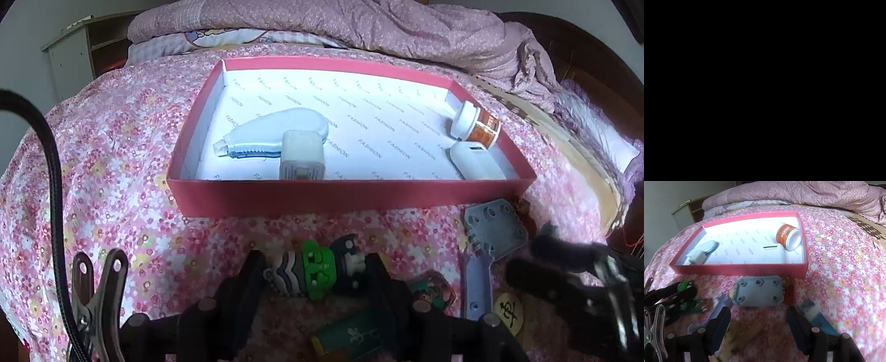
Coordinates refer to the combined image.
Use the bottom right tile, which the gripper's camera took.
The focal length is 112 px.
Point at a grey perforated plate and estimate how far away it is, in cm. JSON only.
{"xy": [758, 292], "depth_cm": 14.8}
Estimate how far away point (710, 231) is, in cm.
30.0
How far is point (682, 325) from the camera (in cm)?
13.9
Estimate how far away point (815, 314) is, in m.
0.106
